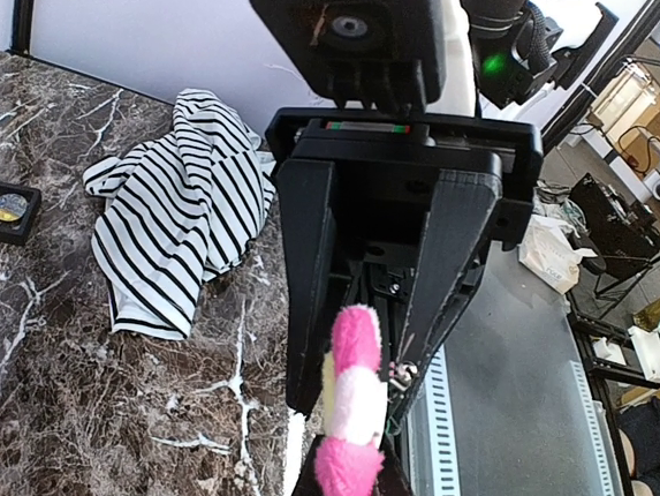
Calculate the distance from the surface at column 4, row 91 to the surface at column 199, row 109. 330 millimetres
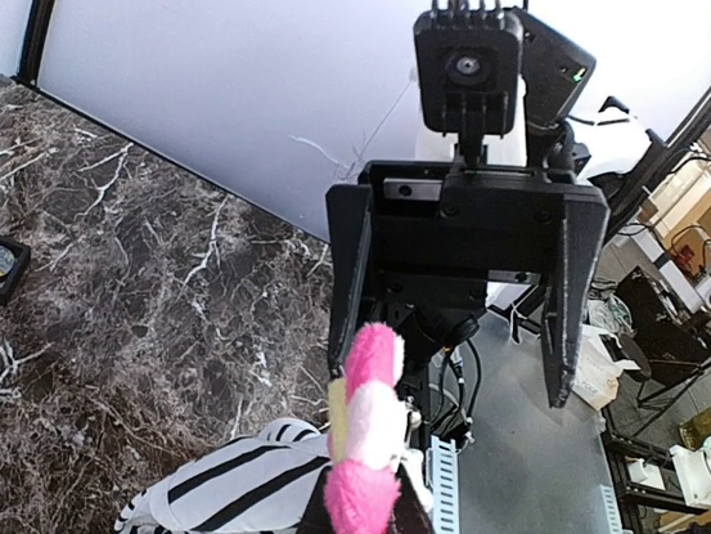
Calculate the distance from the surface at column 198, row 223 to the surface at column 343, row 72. 289 millimetres
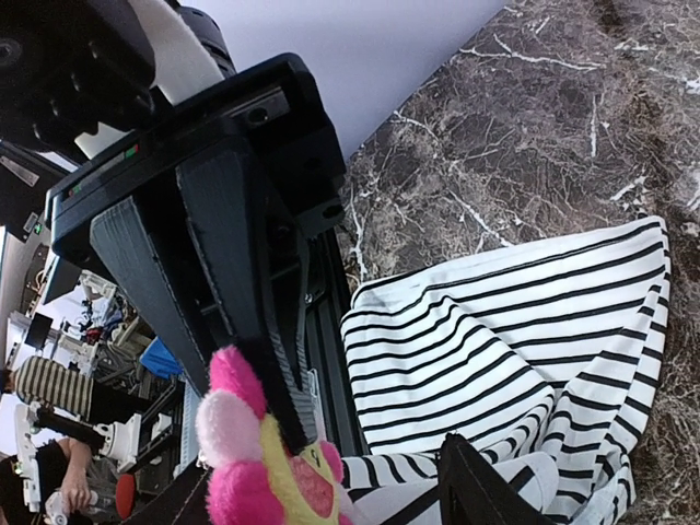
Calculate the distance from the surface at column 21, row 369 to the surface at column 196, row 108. 3101 millimetres
